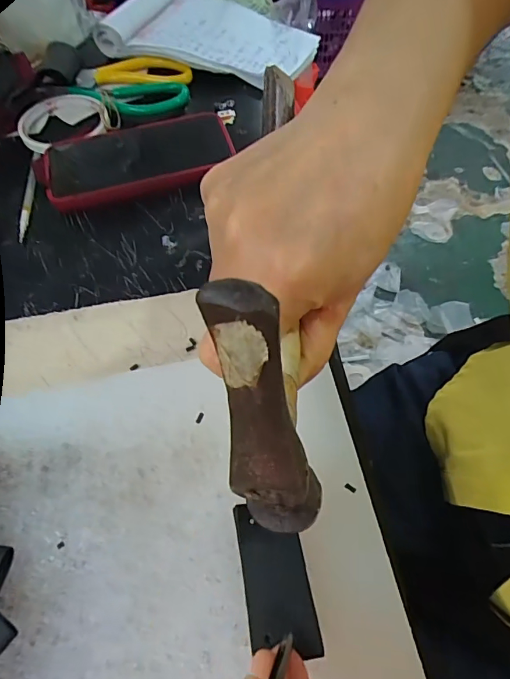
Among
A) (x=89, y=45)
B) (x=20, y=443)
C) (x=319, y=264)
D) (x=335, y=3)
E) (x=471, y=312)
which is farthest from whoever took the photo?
(x=335, y=3)

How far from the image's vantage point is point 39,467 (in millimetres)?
226

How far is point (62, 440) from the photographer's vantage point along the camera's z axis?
0.232 m

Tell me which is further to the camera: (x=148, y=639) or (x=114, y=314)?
(x=114, y=314)

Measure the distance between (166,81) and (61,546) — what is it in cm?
45.9

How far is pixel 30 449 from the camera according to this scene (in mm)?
230

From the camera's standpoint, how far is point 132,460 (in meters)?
0.224

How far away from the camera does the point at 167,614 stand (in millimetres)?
189

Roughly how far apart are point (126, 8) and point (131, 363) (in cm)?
53.0

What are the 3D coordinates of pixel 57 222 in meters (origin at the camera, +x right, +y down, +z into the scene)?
(-0.172, -0.102, 0.387)

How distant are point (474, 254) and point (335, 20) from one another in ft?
3.609

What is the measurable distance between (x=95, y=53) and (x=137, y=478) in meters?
0.534

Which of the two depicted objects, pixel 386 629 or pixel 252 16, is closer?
pixel 386 629

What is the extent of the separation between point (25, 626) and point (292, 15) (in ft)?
2.152

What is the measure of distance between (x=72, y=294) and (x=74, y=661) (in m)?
0.240

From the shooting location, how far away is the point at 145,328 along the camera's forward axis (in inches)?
11.40

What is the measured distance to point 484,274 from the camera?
126.7 centimetres

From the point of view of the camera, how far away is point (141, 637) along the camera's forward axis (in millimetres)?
185

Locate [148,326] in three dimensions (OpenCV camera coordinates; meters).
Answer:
(-0.069, -0.009, 0.290)

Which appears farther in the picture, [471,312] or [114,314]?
[471,312]

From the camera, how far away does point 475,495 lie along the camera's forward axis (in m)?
0.282

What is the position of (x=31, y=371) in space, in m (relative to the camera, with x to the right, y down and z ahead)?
(-0.139, 0.020, 0.276)

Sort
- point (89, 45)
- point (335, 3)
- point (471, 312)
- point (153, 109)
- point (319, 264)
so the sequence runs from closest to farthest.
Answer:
point (319, 264) < point (153, 109) < point (89, 45) < point (471, 312) < point (335, 3)
